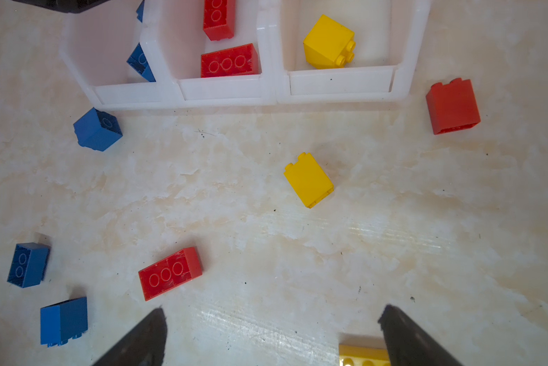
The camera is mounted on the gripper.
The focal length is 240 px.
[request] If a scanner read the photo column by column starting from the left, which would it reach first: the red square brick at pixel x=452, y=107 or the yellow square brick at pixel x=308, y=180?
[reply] The yellow square brick
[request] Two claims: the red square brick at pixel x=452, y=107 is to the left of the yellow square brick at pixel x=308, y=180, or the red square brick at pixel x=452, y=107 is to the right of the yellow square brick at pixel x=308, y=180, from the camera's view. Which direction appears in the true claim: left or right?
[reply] Right
